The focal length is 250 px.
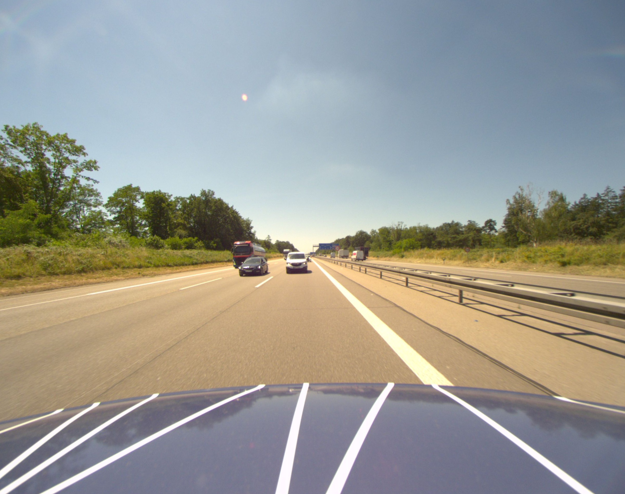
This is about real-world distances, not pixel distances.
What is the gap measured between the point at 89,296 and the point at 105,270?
971cm

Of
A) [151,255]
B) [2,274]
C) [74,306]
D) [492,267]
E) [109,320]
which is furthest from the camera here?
[492,267]

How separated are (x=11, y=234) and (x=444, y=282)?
32919 millimetres

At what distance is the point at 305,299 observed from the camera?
29.7 feet

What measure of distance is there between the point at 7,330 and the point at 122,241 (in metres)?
29.9

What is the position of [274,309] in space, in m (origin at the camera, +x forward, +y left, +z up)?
(7.59, 1.20, -1.93)

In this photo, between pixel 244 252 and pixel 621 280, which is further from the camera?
pixel 244 252

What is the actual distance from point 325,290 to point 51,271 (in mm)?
17531

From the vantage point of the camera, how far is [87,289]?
47.4 ft

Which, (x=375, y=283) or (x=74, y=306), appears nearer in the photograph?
(x=74, y=306)

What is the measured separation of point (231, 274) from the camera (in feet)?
72.0

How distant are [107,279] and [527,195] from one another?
7334 cm

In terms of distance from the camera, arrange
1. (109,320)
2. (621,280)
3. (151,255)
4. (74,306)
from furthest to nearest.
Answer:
(151,255)
(621,280)
(74,306)
(109,320)

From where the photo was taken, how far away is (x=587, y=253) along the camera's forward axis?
24215 millimetres

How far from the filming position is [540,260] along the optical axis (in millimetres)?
27664

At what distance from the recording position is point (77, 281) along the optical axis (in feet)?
51.7

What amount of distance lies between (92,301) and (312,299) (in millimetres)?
9216

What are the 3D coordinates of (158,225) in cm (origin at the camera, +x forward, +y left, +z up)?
(7081, 4434, 611)

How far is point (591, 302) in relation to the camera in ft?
28.3

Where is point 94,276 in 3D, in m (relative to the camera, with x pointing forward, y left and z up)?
(17.45, 15.69, -2.16)

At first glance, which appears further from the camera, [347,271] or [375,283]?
[347,271]

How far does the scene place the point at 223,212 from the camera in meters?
74.0

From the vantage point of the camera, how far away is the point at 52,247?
60.5 feet
